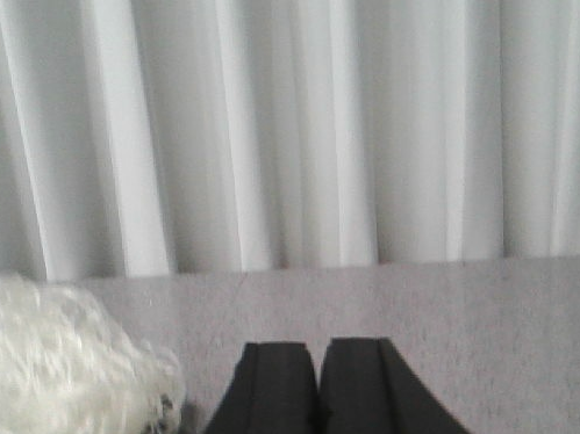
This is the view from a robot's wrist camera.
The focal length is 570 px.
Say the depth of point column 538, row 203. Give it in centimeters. It's 72.4 centimeters away.
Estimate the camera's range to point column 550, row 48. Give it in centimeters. 67.3 centimeters or so.
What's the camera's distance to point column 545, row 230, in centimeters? I'd say 72.9 centimeters.
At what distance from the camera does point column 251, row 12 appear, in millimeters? Around 692 millimeters.
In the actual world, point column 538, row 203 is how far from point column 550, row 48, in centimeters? About 18.8 centimeters, straight-line.
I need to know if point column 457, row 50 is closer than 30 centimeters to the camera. nope
